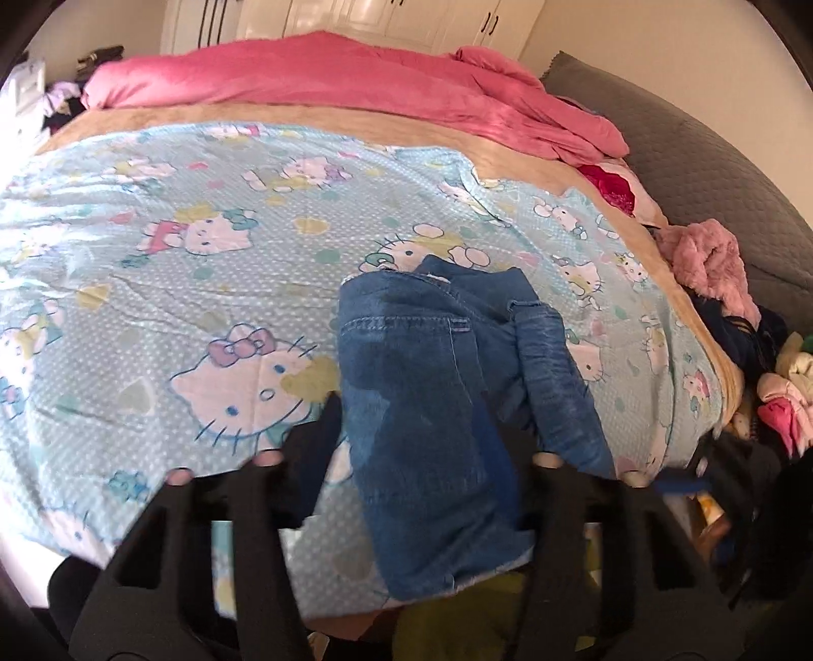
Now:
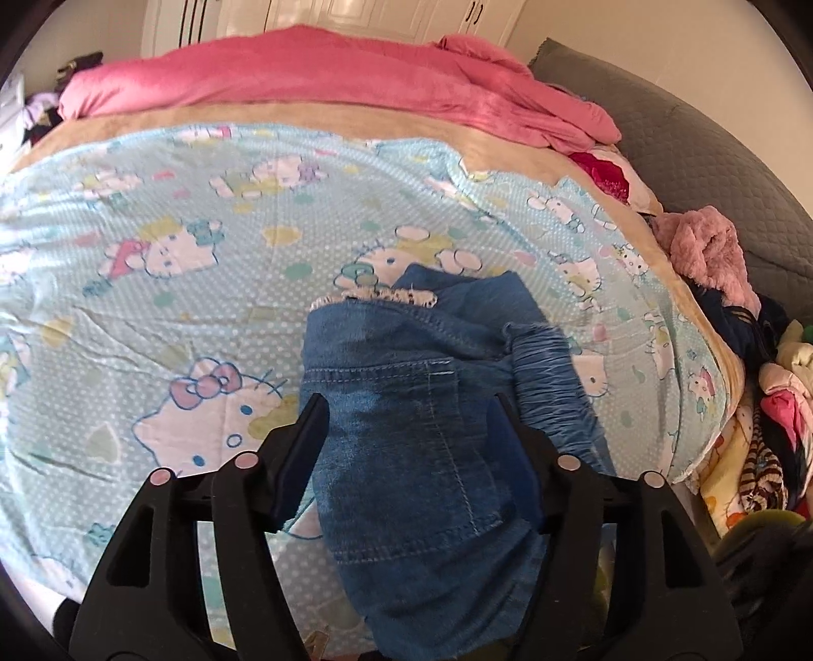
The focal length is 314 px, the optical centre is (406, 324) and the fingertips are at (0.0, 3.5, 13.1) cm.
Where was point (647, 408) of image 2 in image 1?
[640, 397]
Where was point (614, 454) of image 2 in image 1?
[608, 434]
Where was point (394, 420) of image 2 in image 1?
[421, 371]
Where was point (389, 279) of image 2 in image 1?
[408, 268]
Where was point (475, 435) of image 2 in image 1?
[490, 391]
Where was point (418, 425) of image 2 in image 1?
[442, 377]
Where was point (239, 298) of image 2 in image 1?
[274, 276]
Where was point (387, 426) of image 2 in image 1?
[415, 377]
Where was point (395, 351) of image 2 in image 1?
[423, 308]
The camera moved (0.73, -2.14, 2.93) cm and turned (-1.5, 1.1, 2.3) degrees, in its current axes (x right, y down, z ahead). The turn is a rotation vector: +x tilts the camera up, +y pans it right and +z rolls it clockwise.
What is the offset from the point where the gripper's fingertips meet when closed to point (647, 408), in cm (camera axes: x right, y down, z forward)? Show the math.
Same point in image 1: (640, 397)
Lens distortion: too large to triangulate
Depth ≈ 23.8 cm
Right of the camera ≈ 24.3 cm
Down from the camera ≈ 8.4 cm
Offset = (right, down, depth) - fingertips = (24.3, 8.4, 23.8) - (0.0, 3.5, 13.1) = (24.3, 4.9, 10.7) cm
Between the fingers? no
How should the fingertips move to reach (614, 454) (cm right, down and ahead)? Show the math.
Same point in image 1: (608, 434)
Lens distortion: too large to triangulate
Depth ≈ 19.5 cm
Right of the camera ≈ 16.8 cm
Down from the camera ≈ 10.5 cm
Offset = (right, down, depth) - fingertips = (16.8, 10.5, 19.5) - (0.0, 3.5, 13.1) = (16.8, 7.0, 6.4) cm
Between the fingers? no
